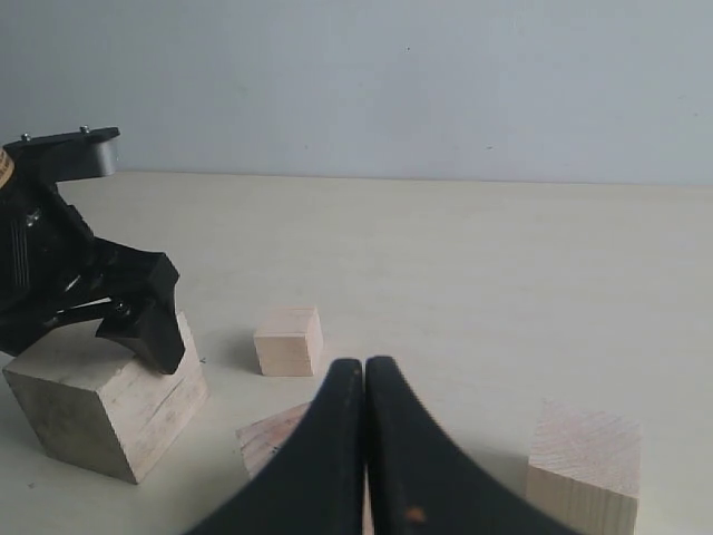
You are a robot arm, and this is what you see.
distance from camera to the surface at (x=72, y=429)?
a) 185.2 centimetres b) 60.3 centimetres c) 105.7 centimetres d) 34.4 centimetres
d
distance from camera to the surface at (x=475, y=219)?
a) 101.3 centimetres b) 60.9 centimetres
b
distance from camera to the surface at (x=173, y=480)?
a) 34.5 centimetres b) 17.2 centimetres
a
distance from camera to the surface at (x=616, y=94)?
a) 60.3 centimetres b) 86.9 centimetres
a
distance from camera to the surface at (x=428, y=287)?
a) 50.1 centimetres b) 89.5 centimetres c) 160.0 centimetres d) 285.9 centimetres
a
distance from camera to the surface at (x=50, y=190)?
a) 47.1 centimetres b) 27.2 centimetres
b
